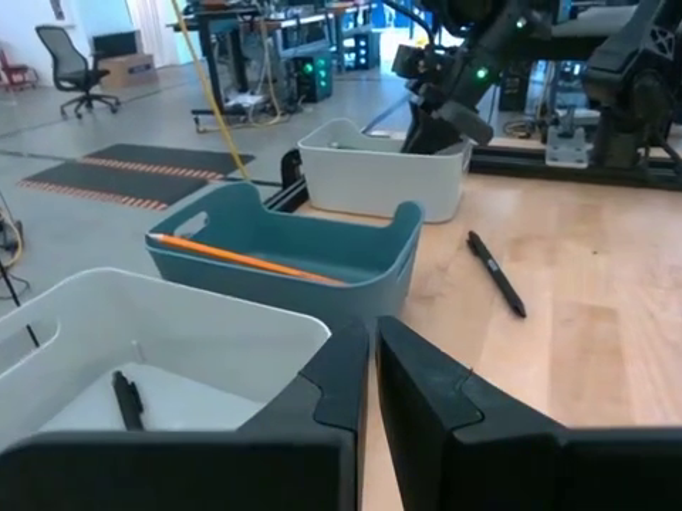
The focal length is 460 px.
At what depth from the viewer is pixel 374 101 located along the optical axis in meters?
4.649

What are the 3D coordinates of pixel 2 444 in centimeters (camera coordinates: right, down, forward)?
(-20.0, 11.2, 26.3)

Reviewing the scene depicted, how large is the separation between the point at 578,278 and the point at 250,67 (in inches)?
187.71

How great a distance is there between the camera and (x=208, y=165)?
132.64 inches

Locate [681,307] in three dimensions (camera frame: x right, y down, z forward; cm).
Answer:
(27.2, 4.2, 37.0)

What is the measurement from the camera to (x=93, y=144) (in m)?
4.030

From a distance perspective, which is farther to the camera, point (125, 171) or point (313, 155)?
point (125, 171)

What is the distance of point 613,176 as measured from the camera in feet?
1.910

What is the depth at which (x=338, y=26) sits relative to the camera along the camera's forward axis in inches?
205.15

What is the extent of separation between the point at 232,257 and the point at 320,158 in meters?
0.210

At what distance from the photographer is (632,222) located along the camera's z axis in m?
0.500

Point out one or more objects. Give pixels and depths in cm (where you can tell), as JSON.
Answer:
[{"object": "black pen", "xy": [128, 402], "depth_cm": 29.5}, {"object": "orange pencil", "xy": [256, 261]}, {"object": "teal bin", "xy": [297, 256], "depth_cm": 45.1}]

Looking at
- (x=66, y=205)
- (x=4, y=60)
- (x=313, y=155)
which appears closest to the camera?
(x=313, y=155)

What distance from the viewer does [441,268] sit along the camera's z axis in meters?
0.440

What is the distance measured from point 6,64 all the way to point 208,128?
10.932ft

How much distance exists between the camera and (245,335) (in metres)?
0.275

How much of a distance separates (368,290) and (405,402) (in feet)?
0.681

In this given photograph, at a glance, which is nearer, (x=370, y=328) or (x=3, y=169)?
(x=370, y=328)
